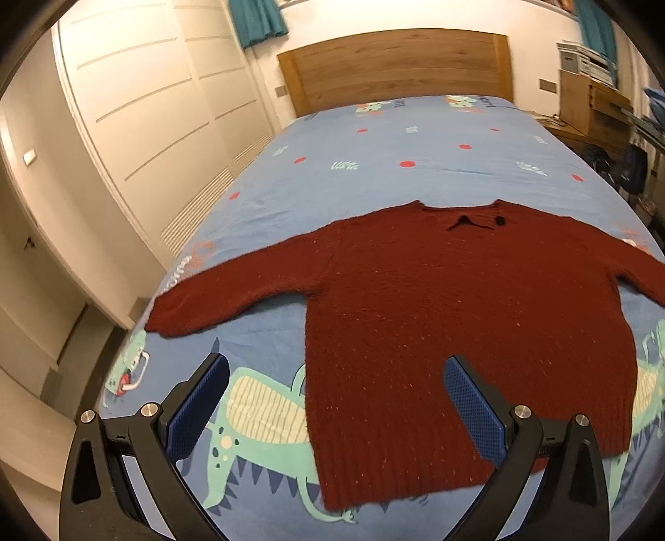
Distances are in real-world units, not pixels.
As the crow flies, the spot at pixel 299,318 to the spot at pixel 387,458 is 23.9 centimeters.
Looking through the camera, the spot at pixel 223,274 is about 48.6 centimeters away.
Measured from the camera, the farther of the spot at pixel 386,283 and the spot at pixel 298,413 is the spot at pixel 386,283.
Comparing how far the spot at pixel 289,200 and the spot at pixel 299,318 are from the camera, the nearer is the spot at pixel 299,318.
The camera is separated from the spot at pixel 387,458 by 21.6 centimeters.
